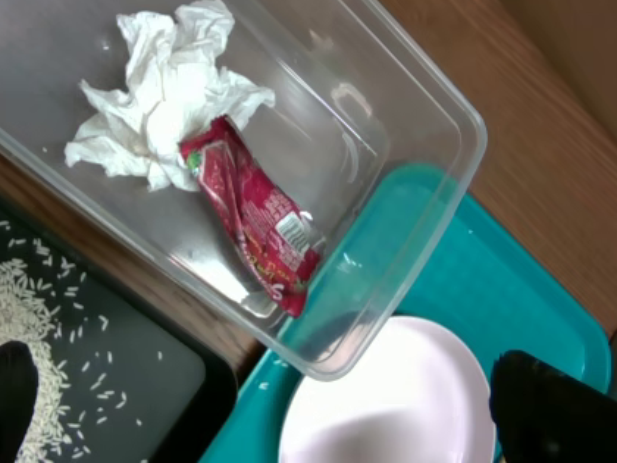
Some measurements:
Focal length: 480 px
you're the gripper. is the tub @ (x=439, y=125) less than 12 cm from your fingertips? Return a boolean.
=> false
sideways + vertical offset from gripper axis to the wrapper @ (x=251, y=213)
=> 0.9 cm left, then 7.0 cm down
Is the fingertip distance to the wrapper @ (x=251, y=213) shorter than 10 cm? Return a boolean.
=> false
